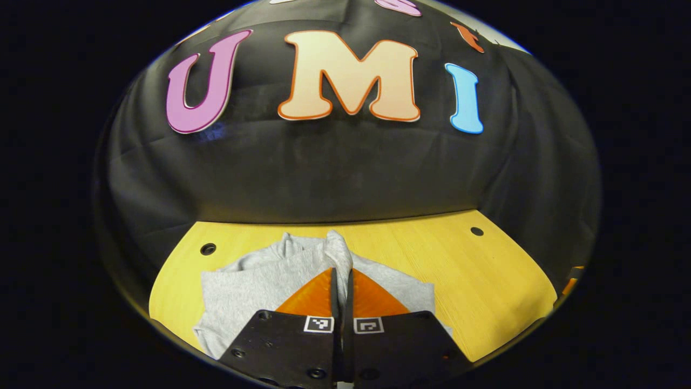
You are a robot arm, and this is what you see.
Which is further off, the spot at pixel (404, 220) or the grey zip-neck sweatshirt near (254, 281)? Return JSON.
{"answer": "spot at pixel (404, 220)"}
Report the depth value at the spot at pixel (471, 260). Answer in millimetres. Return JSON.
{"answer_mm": 339}
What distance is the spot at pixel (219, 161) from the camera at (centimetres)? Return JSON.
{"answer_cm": 35}
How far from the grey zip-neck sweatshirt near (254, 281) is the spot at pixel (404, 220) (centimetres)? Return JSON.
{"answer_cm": 45}
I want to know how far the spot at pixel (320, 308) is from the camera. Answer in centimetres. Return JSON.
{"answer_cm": 8}
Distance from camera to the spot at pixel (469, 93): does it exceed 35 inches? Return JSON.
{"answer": false}
